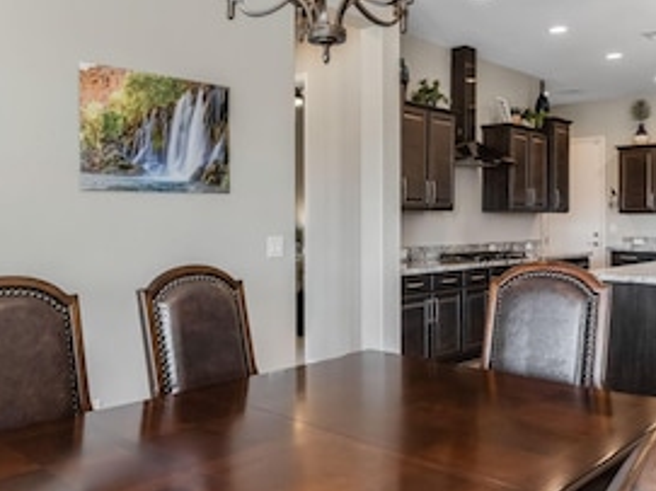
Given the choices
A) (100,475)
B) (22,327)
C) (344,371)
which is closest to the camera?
(100,475)

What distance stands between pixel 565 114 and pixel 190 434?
8.77 m

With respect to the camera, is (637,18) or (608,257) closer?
(637,18)

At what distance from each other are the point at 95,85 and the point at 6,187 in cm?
63

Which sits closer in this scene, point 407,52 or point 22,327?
point 22,327

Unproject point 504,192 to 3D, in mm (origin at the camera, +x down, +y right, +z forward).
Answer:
(-555, 1824, 7136)

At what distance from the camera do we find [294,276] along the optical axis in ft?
13.3

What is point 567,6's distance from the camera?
531cm

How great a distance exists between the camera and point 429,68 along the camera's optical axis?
6458 millimetres

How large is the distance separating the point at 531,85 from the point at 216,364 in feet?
22.2

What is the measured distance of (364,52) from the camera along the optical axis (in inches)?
198

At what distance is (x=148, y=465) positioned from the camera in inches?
56.5

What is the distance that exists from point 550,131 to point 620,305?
11.4 ft

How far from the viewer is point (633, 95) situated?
8.79 meters

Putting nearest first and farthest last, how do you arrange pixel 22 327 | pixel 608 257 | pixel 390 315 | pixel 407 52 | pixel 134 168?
pixel 22 327
pixel 134 168
pixel 390 315
pixel 407 52
pixel 608 257

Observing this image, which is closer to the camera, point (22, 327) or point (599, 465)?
point (599, 465)

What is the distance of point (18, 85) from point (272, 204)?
152cm

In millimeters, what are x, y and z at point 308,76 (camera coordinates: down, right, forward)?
(-1354, -161, 5426)

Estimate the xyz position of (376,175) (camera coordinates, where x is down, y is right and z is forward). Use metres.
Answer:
(-0.51, 0.34, 4.92)

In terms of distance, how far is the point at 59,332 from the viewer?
6.51 feet

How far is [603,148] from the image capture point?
8.99 m

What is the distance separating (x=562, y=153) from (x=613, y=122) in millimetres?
1584

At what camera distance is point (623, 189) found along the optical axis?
856 centimetres
